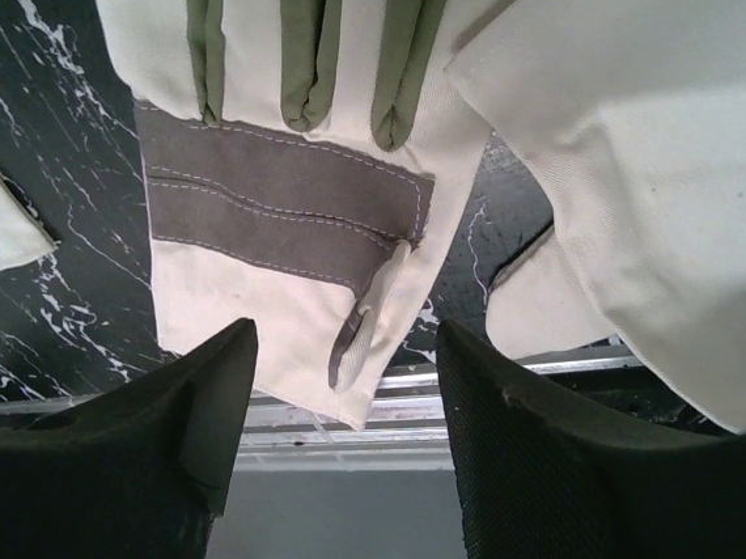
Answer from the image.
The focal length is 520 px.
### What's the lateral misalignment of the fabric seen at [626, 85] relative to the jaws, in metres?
right 0.082 m

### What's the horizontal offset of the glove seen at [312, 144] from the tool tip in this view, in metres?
left 0.014 m

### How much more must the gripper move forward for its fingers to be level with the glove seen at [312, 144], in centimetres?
7.9 cm

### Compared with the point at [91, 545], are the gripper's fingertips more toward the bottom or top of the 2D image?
top

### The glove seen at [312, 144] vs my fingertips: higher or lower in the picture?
higher

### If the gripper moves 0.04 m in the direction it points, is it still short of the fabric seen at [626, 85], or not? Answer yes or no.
yes

